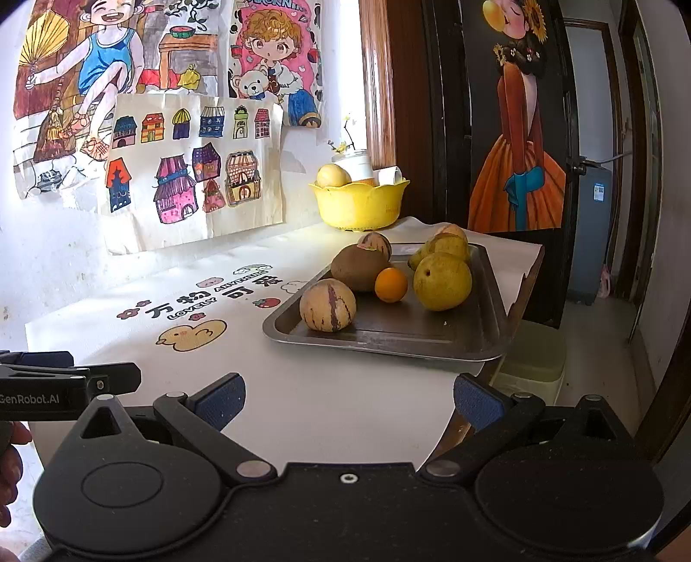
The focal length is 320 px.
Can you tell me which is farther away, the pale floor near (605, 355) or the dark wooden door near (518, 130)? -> pale floor
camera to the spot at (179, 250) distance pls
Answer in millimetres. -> 487
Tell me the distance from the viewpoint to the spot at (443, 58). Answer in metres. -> 0.723
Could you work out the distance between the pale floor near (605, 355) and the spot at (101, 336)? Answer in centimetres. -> 176.3
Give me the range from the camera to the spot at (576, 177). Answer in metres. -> 1.099
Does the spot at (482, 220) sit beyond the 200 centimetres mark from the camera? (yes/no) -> No.
